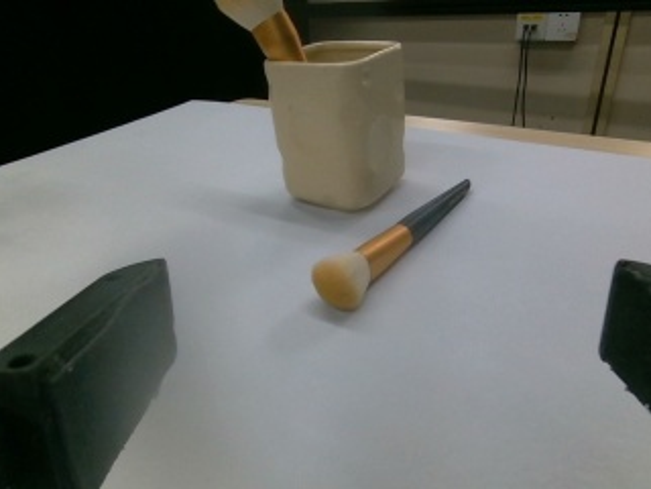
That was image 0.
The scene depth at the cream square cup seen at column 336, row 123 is twenty-nine centimetres.
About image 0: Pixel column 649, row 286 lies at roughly seven centimetres from the camera.
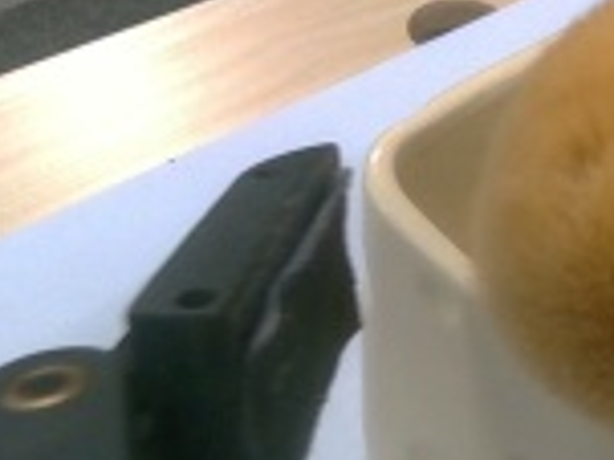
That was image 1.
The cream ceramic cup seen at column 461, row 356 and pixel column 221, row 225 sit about seven centimetres from each other.
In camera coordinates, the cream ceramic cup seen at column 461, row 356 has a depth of fourteen centimetres.
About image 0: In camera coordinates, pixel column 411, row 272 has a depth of twenty-six centimetres.
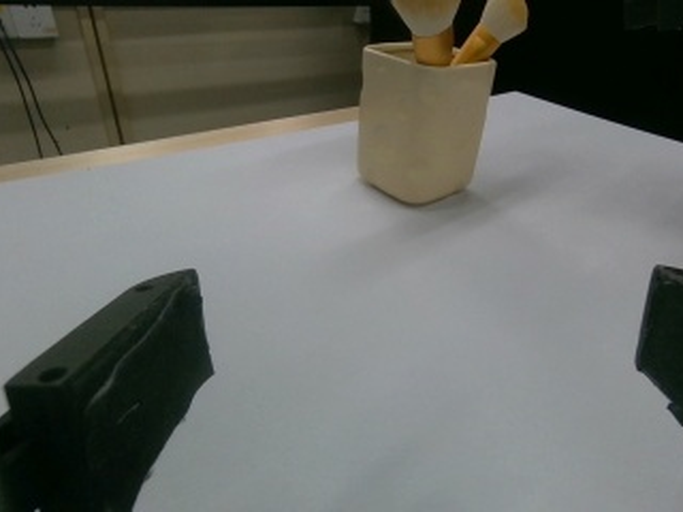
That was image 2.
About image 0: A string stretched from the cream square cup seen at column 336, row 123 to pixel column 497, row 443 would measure twenty-one centimetres.
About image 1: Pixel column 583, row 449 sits thirteen centimetres from the camera.
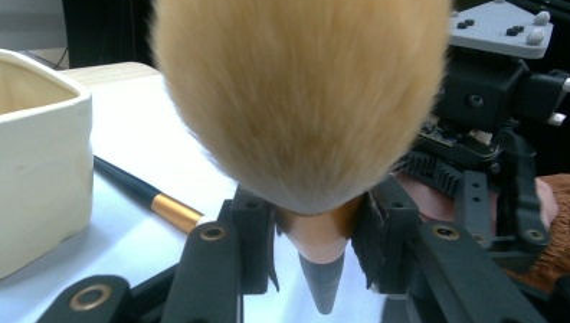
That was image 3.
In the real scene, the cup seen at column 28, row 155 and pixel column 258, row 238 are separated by fifteen centimetres, point to point.
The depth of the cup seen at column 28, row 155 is sixteen centimetres.
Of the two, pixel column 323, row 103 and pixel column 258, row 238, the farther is pixel column 258, row 238.
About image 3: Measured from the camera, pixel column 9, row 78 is twenty centimetres away.
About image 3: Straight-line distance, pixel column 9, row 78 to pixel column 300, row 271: twenty-five centimetres.
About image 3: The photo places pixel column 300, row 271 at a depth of twenty-six centimetres.
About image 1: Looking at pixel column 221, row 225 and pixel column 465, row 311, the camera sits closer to pixel column 221, row 225.
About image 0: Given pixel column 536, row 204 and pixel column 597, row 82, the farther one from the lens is pixel column 597, row 82.
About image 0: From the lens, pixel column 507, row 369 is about nineteen centimetres away.
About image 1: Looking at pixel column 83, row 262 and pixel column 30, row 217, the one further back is pixel column 30, row 217.
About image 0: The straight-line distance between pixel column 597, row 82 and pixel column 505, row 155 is one hundred seventeen centimetres.
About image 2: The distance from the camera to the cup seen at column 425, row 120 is thirty-two centimetres.
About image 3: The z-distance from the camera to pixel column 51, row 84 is nineteen centimetres.
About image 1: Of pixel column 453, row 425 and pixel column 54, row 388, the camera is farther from pixel column 453, row 425.
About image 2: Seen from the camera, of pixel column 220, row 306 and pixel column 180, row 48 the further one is pixel column 180, row 48.
